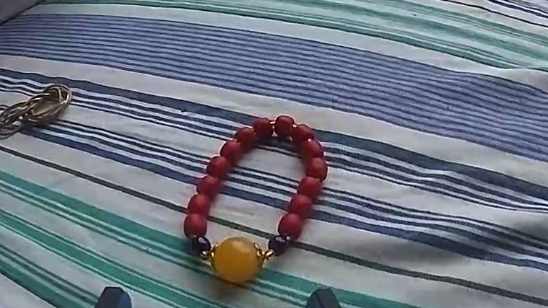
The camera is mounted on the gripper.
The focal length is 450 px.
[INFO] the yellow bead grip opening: 0.018 m
